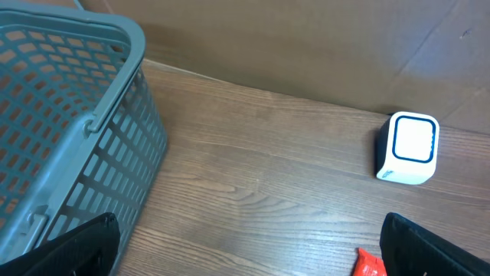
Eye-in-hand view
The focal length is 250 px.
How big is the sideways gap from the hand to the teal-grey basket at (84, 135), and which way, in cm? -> left by 18.1
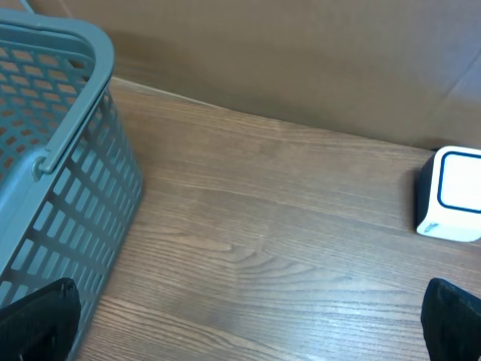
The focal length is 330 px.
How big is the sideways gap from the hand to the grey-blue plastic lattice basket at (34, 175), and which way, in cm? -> left by 18.0
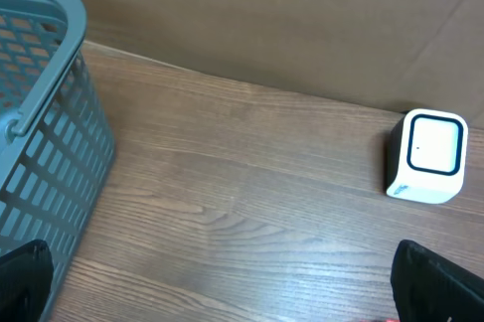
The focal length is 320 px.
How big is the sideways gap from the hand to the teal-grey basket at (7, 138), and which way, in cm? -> left by 18.1
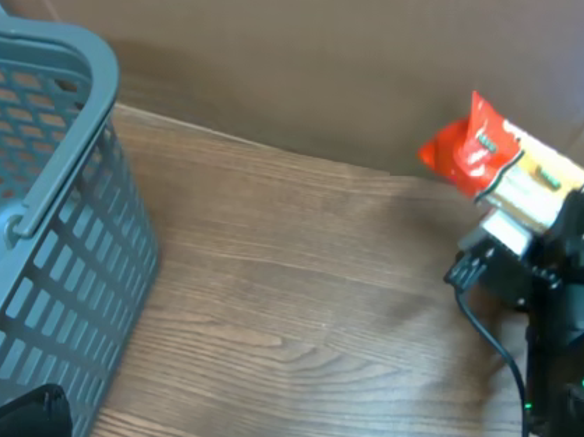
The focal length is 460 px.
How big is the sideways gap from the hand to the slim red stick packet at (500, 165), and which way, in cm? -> right by 16.4
